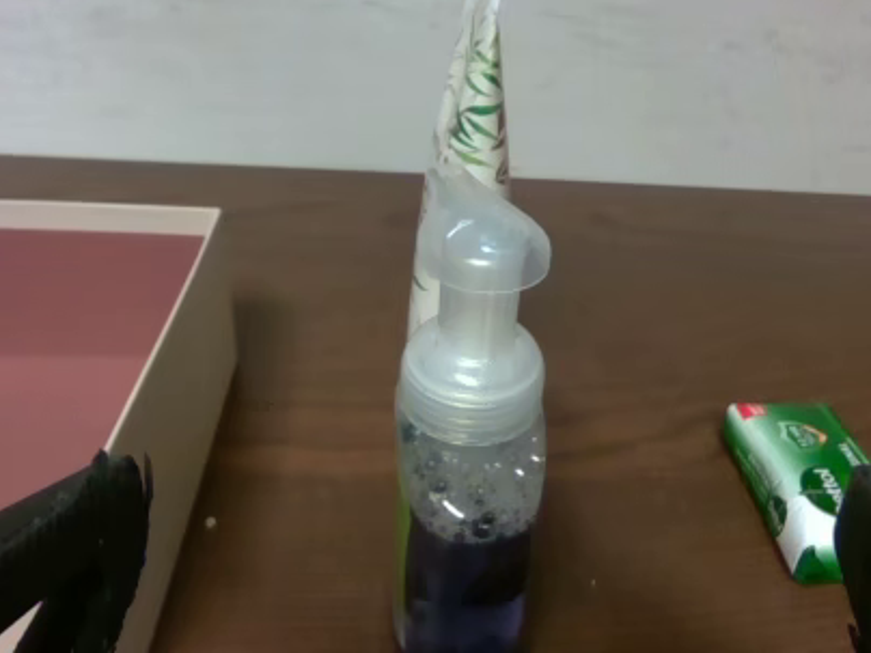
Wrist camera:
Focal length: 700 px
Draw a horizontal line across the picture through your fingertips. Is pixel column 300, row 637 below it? Yep.
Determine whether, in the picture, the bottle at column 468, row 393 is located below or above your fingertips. Above.
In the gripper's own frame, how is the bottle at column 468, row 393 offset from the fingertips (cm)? Left 0.6 cm; down 3.6 cm; forward 8.1 cm.
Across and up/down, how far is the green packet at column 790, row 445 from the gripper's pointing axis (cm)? Right 13.7 cm; down 13.8 cm.
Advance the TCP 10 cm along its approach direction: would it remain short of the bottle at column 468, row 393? Nope.
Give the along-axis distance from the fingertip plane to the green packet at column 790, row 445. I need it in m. 0.186 m.
